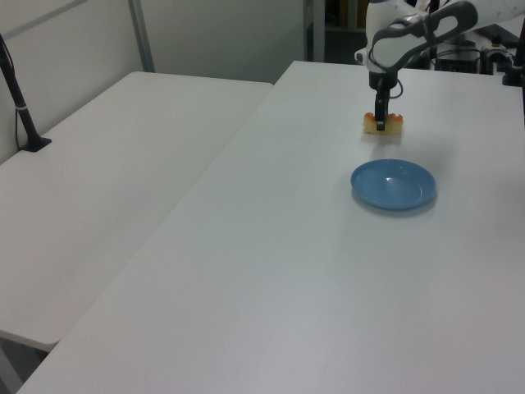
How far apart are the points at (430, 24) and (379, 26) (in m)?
0.187
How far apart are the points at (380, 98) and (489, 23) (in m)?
0.367
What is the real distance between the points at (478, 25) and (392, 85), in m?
0.331
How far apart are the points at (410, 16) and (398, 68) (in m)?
0.135
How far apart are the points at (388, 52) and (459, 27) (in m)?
0.164
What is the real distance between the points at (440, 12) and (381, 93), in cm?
32.6
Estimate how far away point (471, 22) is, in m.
1.008
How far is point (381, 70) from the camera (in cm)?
129.2
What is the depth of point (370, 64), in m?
1.302
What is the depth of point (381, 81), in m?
1.319
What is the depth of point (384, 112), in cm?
133.8
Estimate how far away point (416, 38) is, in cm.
108.7
